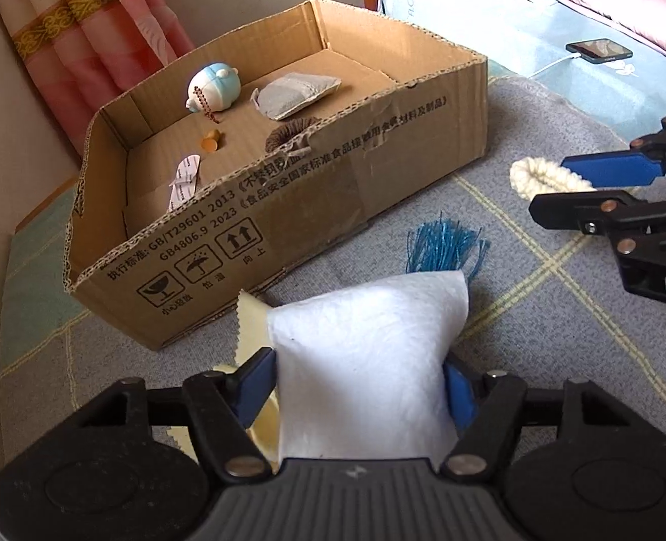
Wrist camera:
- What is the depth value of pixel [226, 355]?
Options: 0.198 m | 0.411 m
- 0.198 m
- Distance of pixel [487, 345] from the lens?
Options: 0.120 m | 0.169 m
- 0.169 m
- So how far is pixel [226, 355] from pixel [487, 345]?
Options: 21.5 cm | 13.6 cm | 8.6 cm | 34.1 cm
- 13.6 cm
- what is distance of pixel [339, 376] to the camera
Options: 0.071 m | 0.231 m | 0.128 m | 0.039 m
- 0.128 m
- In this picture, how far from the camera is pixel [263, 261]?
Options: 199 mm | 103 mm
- 199 mm
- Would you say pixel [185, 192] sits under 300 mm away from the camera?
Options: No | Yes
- Yes
